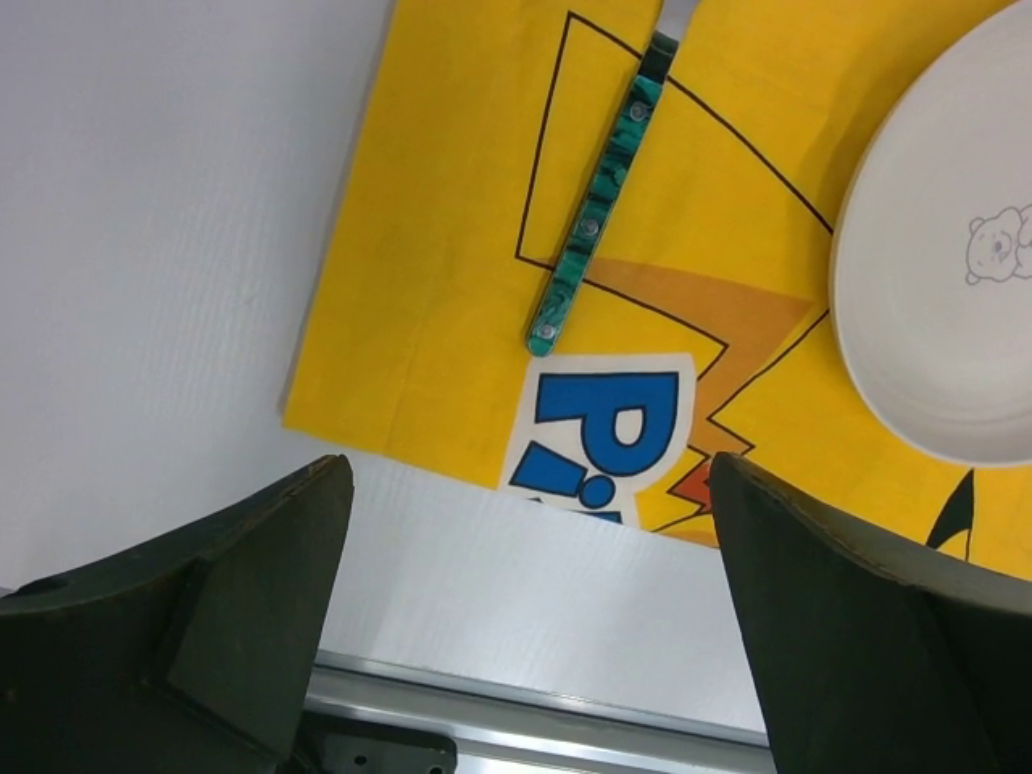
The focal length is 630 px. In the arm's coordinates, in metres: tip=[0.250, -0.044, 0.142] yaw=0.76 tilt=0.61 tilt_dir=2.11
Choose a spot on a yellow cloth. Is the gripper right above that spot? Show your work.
Yellow cloth: pixel (495, 97)
Where the gripper would land: (485, 353)
Offset right in the image ~ 0.006 m
Offset up in the image ~ 0.101 m
Image right, in the arm's axes = (cos(yaw), sin(yaw)) = (cos(0.76), sin(0.76)) = (0.725, 0.689)
Image up, in the arm's axes = (-sin(yaw), cos(yaw)) = (-0.689, 0.725)
Move = offset right * image right + offset up * image up = 0.006 * (0.725, 0.689) + 0.101 * (-0.689, 0.725) = (-0.065, 0.077) m
New position = tip + move = (0.250, -0.044) + (-0.065, 0.077) = (0.185, 0.033) m
Length of the move = sqrt((-0.065)**2 + 0.077**2) = 0.101 m
Lined up (within 0.02 m)? 0.101 >= 0.02, so no
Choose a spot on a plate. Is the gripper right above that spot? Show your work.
Plate: pixel (932, 234)
Where the gripper would land: (485, 353)
Offset right in the image ~ 0.197 m
Offset up in the image ~ 0.049 m
Image right, in the arm's axes = (cos(yaw), sin(yaw)) = (cos(0.76), sin(0.76)) = (0.725, 0.689)
Image up, in the arm's axes = (-sin(yaw), cos(yaw)) = (-0.689, 0.725)
Move = offset right * image right + offset up * image up = 0.197 * (0.725, 0.689) + 0.049 * (-0.689, 0.725) = (0.109, 0.171) m
New position = tip + move = (0.250, -0.044) + (0.109, 0.171) = (0.359, 0.127) m
Length of the move = sqrt(0.109**2 + 0.171**2) = 0.203 m
Lined up (within 0.02 m)? 0.203 >= 0.02, so no
